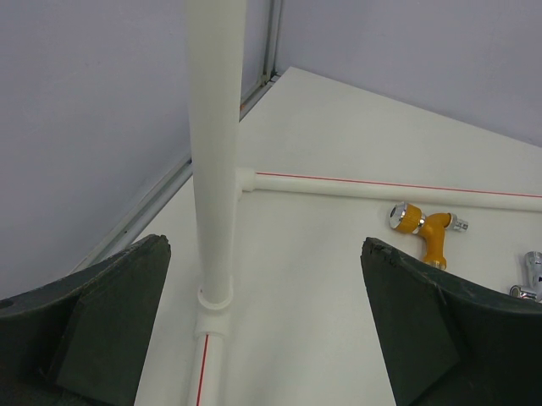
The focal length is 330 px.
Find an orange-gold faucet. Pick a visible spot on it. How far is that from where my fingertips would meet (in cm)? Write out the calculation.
Where the fingertips would meet: pixel (264, 245), depth ~ 14.9 cm
Orange-gold faucet: pixel (407, 219), depth ~ 42.4 cm
Forward = object depth - fingertip depth = 42.4 - 14.9 = 27.5 cm
Right of the fingertips ~ 17.7 cm
Down from the fingertips ~ 0.1 cm
Total distance = sqrt(forward**2 + right**2 + down**2) = sqrt(27.5**2 + 17.7**2 + 0.1**2) = 32.7 cm
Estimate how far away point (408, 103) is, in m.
0.67
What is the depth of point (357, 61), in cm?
65.2
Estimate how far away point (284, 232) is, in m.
0.42
